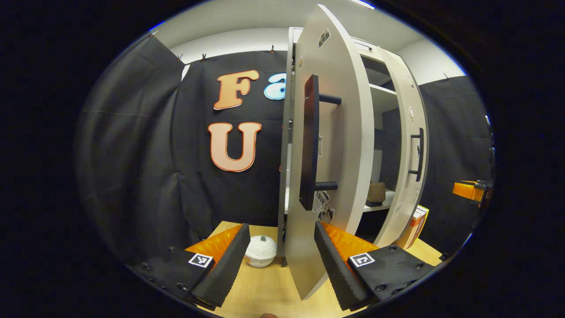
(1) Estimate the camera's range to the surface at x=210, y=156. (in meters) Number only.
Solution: 0.738
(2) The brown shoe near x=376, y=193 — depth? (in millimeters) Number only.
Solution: 361
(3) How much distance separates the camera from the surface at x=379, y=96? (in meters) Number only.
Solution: 0.406
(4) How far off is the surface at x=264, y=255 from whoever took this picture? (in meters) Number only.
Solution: 0.417
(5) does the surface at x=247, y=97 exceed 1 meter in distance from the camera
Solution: No
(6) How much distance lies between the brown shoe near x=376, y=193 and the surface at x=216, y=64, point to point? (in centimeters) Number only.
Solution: 118.8
